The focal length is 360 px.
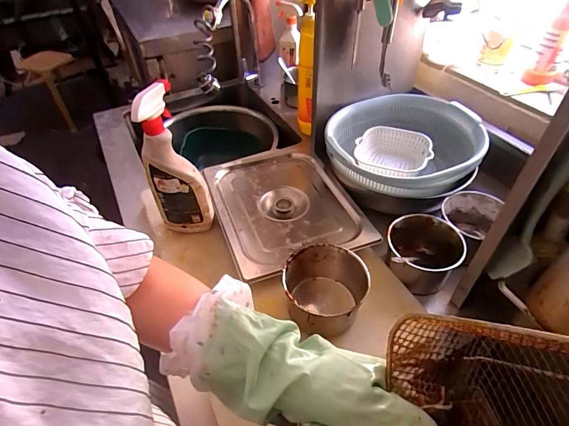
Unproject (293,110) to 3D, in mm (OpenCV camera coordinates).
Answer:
(26, -304, 1052)

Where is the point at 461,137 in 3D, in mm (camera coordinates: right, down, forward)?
(394, -168, 796)

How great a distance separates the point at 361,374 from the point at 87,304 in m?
0.192

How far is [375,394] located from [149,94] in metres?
0.466

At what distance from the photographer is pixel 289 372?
0.262 metres

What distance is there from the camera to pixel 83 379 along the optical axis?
0.671ft

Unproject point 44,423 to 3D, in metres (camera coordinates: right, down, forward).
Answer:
(-0.129, 0.113, 0.191)

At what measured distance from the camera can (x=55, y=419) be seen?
0.194m

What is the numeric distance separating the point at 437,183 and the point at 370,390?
47.9cm

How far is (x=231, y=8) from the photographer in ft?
3.335

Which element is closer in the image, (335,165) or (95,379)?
(95,379)

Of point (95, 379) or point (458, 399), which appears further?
point (458, 399)

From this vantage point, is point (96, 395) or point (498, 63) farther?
point (498, 63)

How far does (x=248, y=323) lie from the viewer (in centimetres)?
28.1

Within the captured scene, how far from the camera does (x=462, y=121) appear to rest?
77.4 centimetres

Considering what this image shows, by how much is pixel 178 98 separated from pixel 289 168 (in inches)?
21.73

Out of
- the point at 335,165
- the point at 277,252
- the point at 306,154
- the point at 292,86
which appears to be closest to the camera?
the point at 277,252

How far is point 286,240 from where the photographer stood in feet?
2.091

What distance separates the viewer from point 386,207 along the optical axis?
2.344 feet

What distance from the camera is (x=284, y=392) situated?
26.3cm

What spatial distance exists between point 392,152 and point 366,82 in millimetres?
173

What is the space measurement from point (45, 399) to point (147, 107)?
413mm

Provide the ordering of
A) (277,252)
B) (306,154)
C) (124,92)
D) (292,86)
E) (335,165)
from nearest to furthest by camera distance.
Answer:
(277,252), (335,165), (306,154), (292,86), (124,92)
